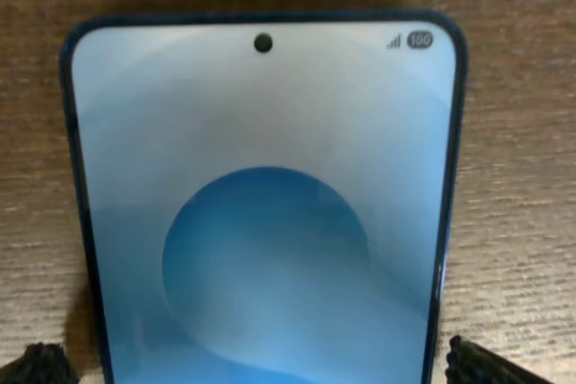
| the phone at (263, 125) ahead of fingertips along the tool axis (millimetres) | 7 |
